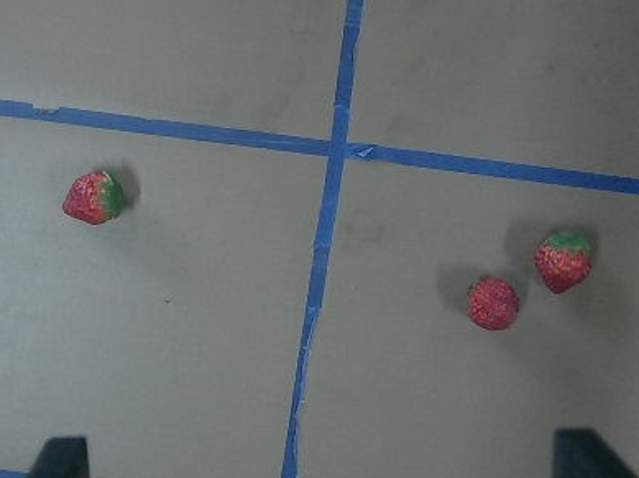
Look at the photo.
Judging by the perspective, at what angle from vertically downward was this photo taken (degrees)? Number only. 12
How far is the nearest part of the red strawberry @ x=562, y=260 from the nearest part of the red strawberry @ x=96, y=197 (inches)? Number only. 10
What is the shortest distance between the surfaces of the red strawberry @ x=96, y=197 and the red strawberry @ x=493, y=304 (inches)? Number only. 8
